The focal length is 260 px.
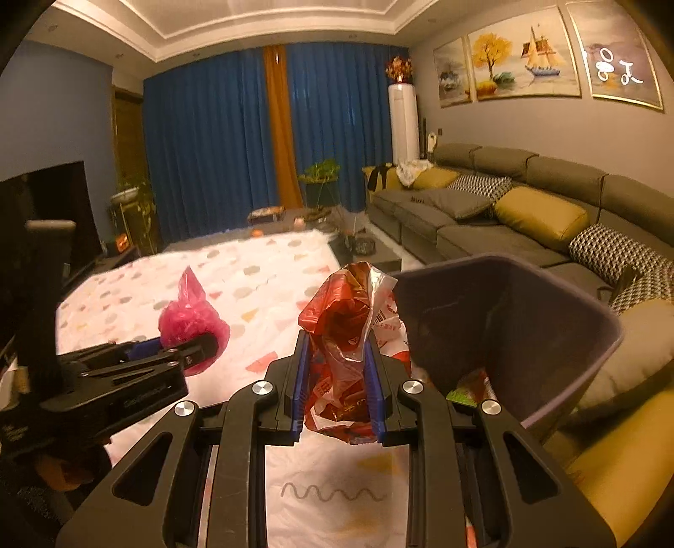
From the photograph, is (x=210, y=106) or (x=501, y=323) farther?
(x=210, y=106)

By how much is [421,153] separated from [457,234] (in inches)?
85.20

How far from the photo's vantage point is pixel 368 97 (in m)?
2.781

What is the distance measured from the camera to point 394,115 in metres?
2.752

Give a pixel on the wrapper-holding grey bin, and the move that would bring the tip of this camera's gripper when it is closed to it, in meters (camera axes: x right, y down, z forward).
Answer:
[506, 329], offset (0.248, 0.041, 0.186)

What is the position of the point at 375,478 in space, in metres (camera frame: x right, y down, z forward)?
(0.029, 0.143, 0.141)

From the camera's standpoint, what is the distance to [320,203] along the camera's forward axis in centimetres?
133.8

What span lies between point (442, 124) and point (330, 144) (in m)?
1.411

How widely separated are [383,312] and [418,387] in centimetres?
5.5

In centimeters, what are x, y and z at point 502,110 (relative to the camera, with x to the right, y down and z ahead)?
(144.6, -142.9, 156.3)

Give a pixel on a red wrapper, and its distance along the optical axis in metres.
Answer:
(350, 333), 0.120 metres

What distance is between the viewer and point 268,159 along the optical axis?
289.5cm

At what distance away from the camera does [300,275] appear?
1.418 ft

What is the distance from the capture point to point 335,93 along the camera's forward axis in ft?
8.839

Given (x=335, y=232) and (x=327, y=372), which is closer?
(x=327, y=372)

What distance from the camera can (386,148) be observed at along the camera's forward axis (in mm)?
3112

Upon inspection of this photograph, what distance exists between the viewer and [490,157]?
68.05 inches

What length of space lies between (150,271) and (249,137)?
2.827 m

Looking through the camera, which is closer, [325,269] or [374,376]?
[374,376]
